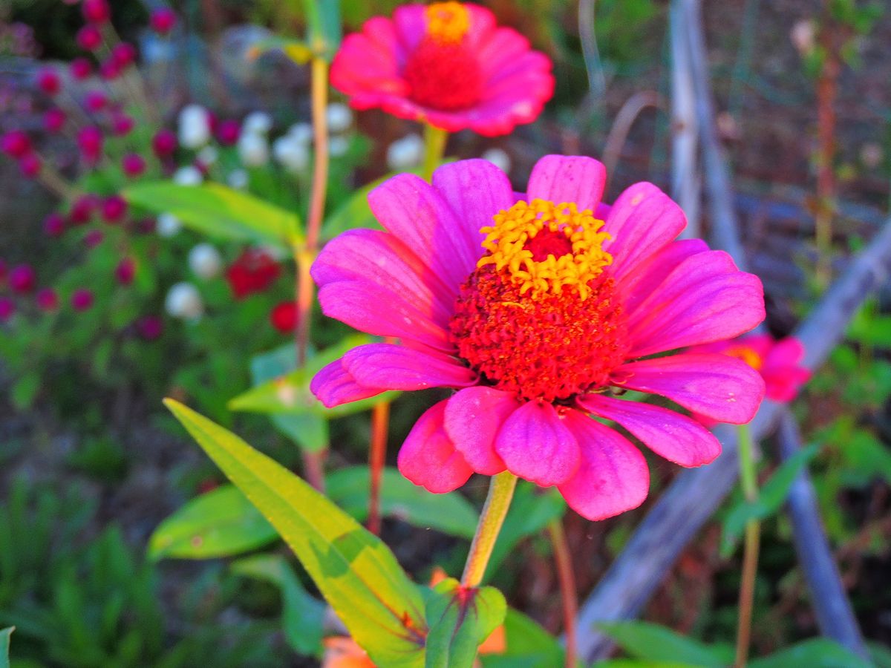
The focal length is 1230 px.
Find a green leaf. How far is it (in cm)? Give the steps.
Position in the image: (219, 211)
Edge pixels: (126, 188), (301, 232)
Size in the image = sqrt((301 - 126)^2 + (232 - 188)^2) = 180 px
True size ≈ 4.0 cm
Distance = focal length * true size / size in the image = 1230 * 4.0 / 180 = 27.3 cm
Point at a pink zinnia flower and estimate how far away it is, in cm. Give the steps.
Position in the image: (539, 326)
Edge pixels: (315, 273), (763, 384)
Size in the image = sqrt((763 - 315)^2 + (384 - 273)^2) = 462 px
True size ≈ 6.4 cm
Distance = focal length * true size / size in the image = 1230 * 6.4 / 462 = 17.0 cm
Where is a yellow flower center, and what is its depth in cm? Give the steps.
Position in the image: (546, 248)
Edge pixels: (480, 230), (610, 257)
Size in the image = sqrt((610 - 480)^2 + (257 - 230)^2) = 133 px
True size ≈ 1.9 cm
Distance = focal length * true size / size in the image = 1230 * 1.9 / 133 = 17.6 cm
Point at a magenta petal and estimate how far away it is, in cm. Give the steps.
Position in the image: (699, 383)
Edge pixels: (618, 369), (762, 395)
Size in the image = sqrt((762 - 618)^2 + (395 - 369)^2) = 146 px
True size ≈ 1.9 cm
Distance = focal length * true size / size in the image = 1230 * 1.9 / 146 = 16.0 cm
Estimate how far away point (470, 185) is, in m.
0.181
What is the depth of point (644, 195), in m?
0.177
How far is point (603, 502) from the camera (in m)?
0.149
